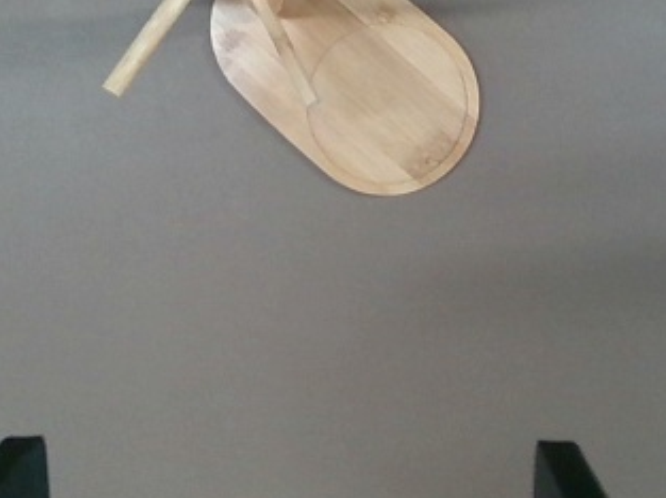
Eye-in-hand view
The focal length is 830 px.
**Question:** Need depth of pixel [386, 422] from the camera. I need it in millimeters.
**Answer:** 661

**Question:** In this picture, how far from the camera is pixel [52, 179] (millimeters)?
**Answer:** 631

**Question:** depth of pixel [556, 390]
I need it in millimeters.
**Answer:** 655

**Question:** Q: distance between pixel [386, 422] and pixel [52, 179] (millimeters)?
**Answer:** 320

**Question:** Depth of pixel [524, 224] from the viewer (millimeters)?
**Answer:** 632

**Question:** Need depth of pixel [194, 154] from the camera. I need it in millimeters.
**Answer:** 626

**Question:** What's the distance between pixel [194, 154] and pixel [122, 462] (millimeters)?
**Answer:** 252

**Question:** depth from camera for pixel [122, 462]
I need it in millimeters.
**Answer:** 670

